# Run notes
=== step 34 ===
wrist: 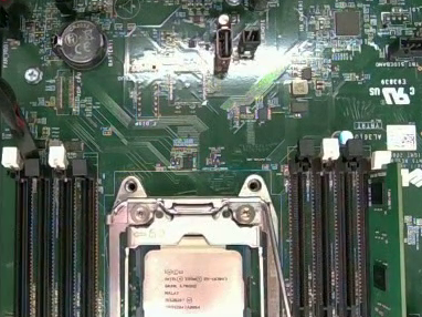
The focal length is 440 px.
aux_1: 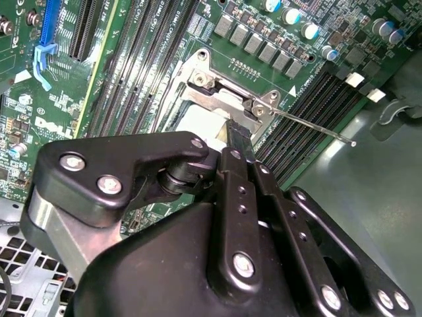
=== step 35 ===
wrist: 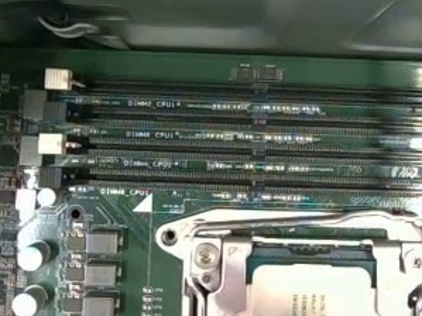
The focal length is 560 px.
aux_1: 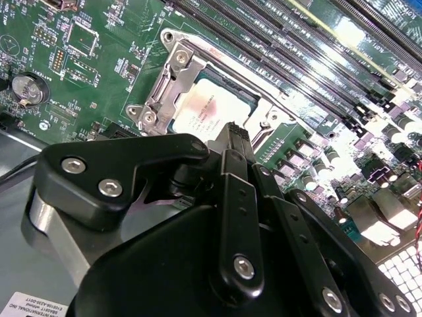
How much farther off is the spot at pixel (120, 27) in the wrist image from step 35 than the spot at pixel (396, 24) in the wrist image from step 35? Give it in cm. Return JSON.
{"result_cm": 2.4}

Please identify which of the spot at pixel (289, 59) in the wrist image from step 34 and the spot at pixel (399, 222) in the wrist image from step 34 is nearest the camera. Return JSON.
{"result": "spot at pixel (399, 222) in the wrist image from step 34"}

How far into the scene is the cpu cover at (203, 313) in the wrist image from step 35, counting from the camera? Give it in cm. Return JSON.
{"result_cm": 18.8}

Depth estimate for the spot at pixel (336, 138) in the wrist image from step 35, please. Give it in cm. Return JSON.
{"result_cm": 19.0}

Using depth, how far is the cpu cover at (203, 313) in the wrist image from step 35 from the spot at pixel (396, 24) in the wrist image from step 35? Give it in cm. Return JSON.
{"result_cm": 10.9}

